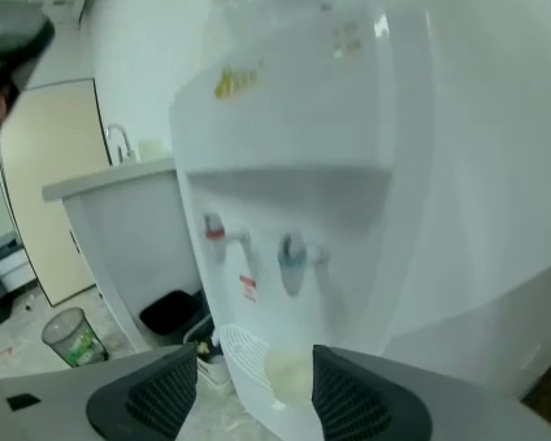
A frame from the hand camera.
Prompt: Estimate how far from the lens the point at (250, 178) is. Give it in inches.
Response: It's roughly 8.3 in from the lens.

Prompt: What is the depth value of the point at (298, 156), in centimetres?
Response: Its depth is about 14.9 cm.

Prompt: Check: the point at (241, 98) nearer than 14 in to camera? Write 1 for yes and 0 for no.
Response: 1

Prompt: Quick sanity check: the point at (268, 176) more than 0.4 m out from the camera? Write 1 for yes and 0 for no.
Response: 0

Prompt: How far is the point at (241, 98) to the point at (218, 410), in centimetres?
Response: They're about 83.6 cm apart.

